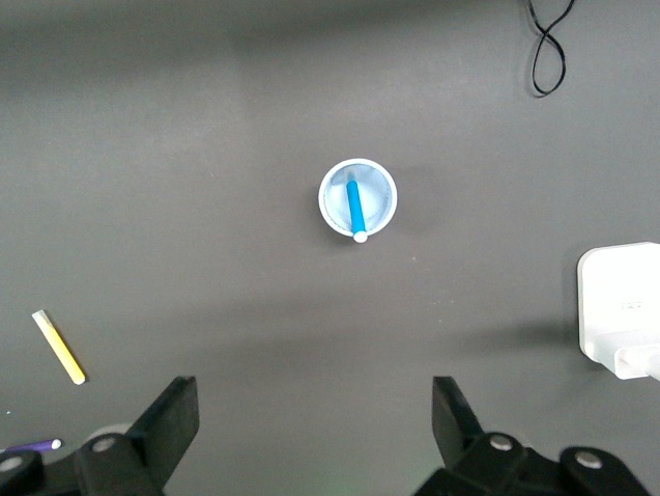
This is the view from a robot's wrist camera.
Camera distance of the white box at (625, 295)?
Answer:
It's roughly 0.551 metres from the lens.
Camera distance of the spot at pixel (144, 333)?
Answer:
It's roughly 0.628 metres from the lens.
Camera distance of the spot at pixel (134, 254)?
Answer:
It's roughly 0.602 metres from the lens.
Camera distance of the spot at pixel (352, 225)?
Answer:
It's roughly 0.470 metres from the lens.
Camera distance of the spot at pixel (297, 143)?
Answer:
It's roughly 0.553 metres from the lens.
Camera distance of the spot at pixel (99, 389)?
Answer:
It's roughly 0.654 metres from the lens.
